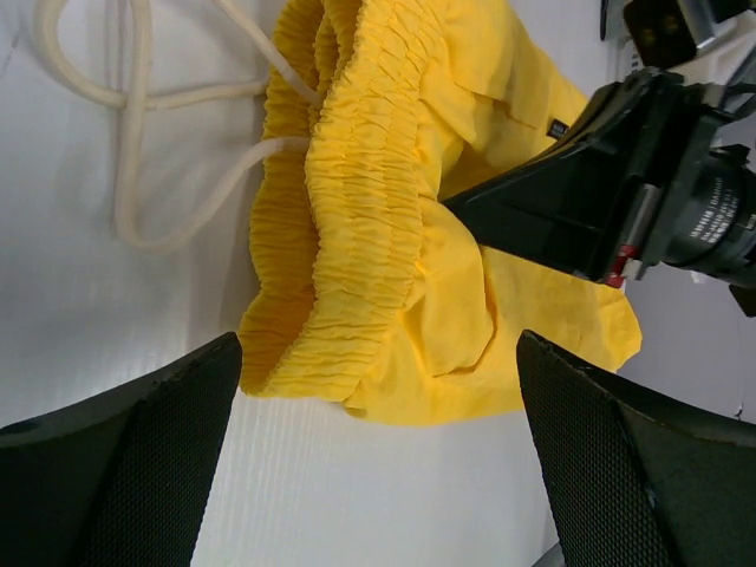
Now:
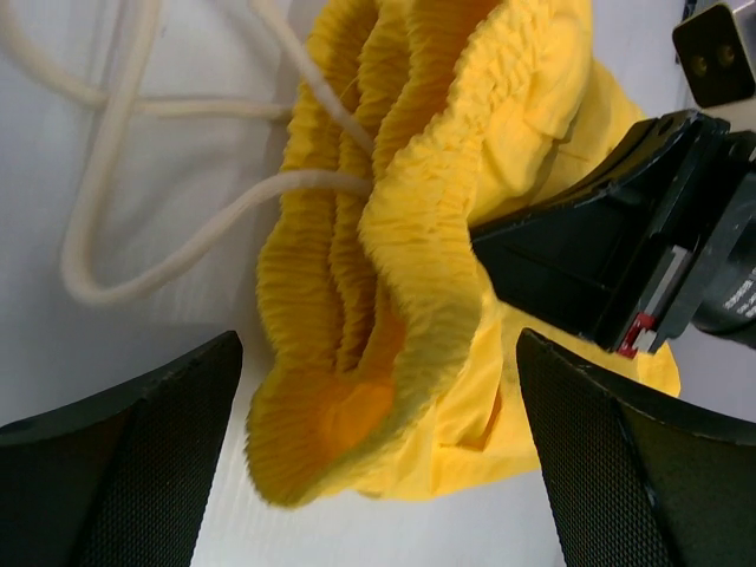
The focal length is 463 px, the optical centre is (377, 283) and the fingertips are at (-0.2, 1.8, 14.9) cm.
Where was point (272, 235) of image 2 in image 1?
[259, 192]
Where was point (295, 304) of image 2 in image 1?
[280, 248]
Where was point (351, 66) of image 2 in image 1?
[309, 55]
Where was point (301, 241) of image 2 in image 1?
[283, 197]
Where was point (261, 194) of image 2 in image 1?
[250, 159]
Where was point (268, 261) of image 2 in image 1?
[256, 213]
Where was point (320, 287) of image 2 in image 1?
[302, 236]
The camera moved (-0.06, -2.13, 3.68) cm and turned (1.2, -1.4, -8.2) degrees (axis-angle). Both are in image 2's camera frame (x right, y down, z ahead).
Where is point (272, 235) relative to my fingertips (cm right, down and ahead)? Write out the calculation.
In image 1: (259, 192)
Lens distortion: small
With the camera's turn undone = (259, 192) rotated by (-1.2, 1.4, 8.2) degrees = (285, 188)
Parallax in y = 188 - 235 = -47 px
Pixels from centre = 188 - 283 = -95 px
Depth = (focal length · move down - pixels from centre · move ahead) / parallax = (463 · (-2.13) - (-95) · 3.68) / (-47) = (-986.19 - (-349.6)) / (-47) = -636.59 / (-47) = 13.5 cm
Right of the camera = (x - centre x) · depth / focal length = (272 - 377) · 13.5 / 463 = -3.1 cm
Down from the camera = (y - centre y) · depth / focal length = (235 - 283) · 13.5 / 463 = -1.4 cm
From the fingertips = (right, down, depth) - fingertips = (-3.1, -1.4, 13.5) - (-0.2, 1.8, 14.9) = (-2.9, -3.2, -1.4) cm
Between the fingers? no
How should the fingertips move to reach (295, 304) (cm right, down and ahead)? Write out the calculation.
In image 1: (280, 248)
Lens distortion: small
With the camera's turn undone = (280, 248) rotated by (-1.2, 1.4, 8.2) degrees = (297, 245)
Parallax in y = 245 - 304 = -59 px
Pixels from centre = 245 - 283 = -38 px
Depth = (focal length · move down - pixels from centre · move ahead) / parallax = (463 · (-2.13) - (-38) · 3.68) / (-59) = (-986.19 - (-139.84)) / (-59) = -846.35 / (-59) = 14.3 cm
Right of the camera = (x - centre x) · depth / focal length = (295 - 377) · 14.3 / 463 = -2.5 cm
Down from the camera = (y - centre y) · depth / focal length = (304 - 283) · 14.3 / 463 = 0.6 cm
From the fingertips = (right, down, depth) - fingertips = (-2.5, 0.6, 14.3) - (-0.2, 1.8, 14.9) = (-2.3, -1.2, -0.6) cm
Between the fingers? maybe
